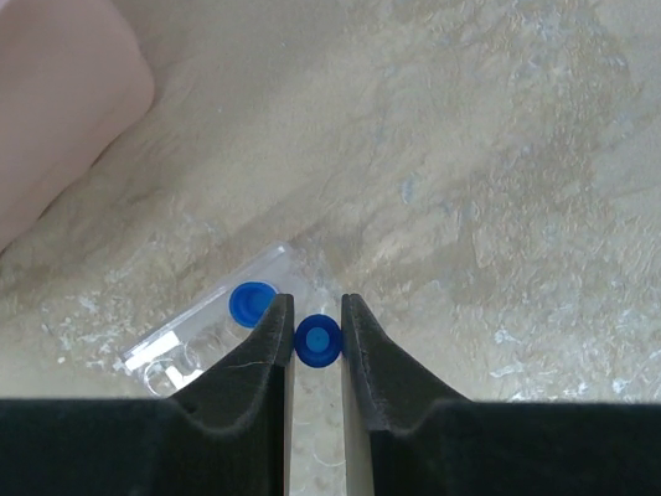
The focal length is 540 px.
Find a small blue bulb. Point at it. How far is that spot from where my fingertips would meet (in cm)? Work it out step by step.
Where the fingertips would meet: at (319, 305), depth ≈ 15.0 cm
Small blue bulb: at (318, 341), depth ≈ 14.2 cm
Ahead = object depth - fingertip depth = 14.2 - 15.0 = -0.8 cm
Right of the fingertips ≈ 0.0 cm
Down from the fingertips ≈ 0.9 cm
Total distance = √(ahead² + right² + down²) = √((-0.8)² + 0.0² + 0.9²) = 1.2 cm
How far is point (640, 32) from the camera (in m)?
0.232
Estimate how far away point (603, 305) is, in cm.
23.1
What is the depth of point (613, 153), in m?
0.232
